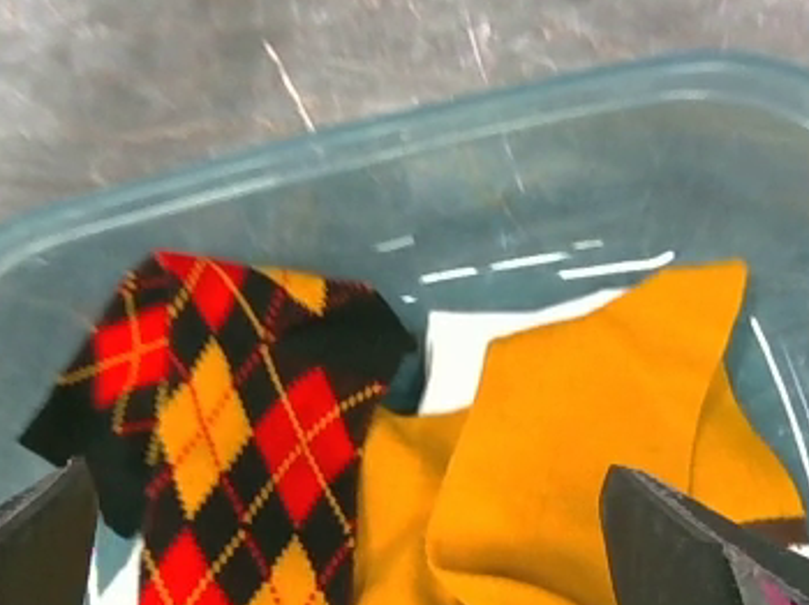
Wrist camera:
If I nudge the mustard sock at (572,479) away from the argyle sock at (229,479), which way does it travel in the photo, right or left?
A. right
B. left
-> A. right
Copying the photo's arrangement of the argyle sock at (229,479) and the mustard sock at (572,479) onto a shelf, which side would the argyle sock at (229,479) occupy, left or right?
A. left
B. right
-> A. left
